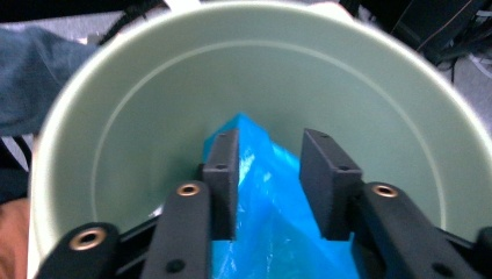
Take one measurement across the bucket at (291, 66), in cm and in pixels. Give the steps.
Physical size ≈ 21.3 cm
Edges: (41, 136), (474, 114)
Apparent size = sqrt((474 - 41)^2 + (136 - 114)^2) = 434 px
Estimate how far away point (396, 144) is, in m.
0.174
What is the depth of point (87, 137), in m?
0.124
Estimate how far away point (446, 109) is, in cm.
14.3
